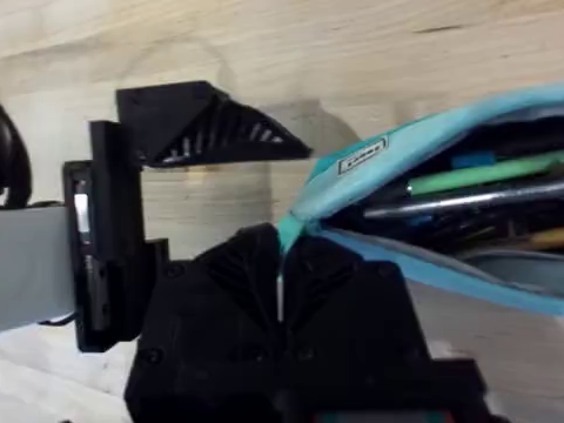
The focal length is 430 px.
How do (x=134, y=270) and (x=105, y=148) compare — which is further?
(x=134, y=270)

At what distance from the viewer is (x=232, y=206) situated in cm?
36.2

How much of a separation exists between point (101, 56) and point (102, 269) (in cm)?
28.6

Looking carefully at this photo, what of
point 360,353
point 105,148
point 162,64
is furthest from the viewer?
point 162,64

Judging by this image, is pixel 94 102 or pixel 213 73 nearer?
pixel 213 73

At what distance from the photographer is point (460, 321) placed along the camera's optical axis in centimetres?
28.5

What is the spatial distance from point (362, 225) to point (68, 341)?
38.7 cm

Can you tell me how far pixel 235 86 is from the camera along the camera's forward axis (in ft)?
1.162

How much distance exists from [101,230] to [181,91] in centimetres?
8.3

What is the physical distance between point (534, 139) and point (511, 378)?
0.498 feet

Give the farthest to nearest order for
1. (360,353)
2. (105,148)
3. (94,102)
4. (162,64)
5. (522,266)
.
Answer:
(94,102)
(162,64)
(522,266)
(105,148)
(360,353)

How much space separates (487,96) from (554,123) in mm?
60

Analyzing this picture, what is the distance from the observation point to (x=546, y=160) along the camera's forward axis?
0.224 m

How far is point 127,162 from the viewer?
0.228 meters

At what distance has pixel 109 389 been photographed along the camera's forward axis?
1.457 ft

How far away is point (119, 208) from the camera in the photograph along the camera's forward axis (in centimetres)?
22.3

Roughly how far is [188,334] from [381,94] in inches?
9.27

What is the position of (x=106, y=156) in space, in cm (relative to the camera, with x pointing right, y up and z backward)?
(-8.8, 2.7, -21.3)

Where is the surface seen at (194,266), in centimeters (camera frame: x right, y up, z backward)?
(-3.0, -1.8, -14.5)

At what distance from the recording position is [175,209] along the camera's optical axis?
391 mm

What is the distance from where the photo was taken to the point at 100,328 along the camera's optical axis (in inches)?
8.86

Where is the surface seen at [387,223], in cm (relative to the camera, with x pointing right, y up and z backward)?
(5.8, -0.7, -24.0)
